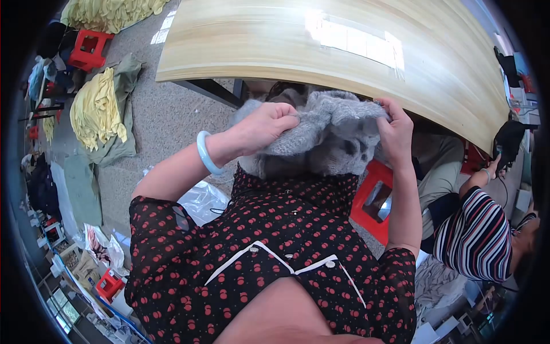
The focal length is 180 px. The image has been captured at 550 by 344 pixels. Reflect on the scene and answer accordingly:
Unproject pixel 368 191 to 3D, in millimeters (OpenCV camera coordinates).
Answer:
(551, 126, 933)

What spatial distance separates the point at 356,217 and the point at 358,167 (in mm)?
633

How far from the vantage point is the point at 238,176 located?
50.5 cm

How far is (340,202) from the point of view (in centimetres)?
42.5

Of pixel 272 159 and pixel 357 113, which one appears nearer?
pixel 357 113

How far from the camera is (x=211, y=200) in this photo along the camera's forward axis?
1.099 metres

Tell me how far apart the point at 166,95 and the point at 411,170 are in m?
1.335

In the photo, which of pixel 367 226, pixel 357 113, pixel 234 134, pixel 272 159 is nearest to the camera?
pixel 234 134

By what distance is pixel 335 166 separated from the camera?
36.1 centimetres

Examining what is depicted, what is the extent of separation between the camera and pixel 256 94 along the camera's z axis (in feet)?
3.249

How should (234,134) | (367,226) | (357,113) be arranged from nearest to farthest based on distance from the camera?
(234,134), (357,113), (367,226)

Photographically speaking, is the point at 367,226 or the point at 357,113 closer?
the point at 357,113

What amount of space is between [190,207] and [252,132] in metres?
1.054

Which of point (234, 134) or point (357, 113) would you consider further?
point (357, 113)

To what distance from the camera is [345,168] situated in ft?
1.393

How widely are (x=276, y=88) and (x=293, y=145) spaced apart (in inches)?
11.48

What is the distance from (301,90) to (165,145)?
104.4cm

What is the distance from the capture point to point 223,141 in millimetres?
222

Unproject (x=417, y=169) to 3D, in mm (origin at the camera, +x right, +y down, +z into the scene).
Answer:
(794, -4, 748)

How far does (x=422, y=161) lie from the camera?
2.376ft

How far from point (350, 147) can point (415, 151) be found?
2.235 ft

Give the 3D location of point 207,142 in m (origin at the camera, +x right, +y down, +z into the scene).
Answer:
(-0.091, -0.037, 0.224)

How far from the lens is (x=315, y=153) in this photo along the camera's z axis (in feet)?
1.233
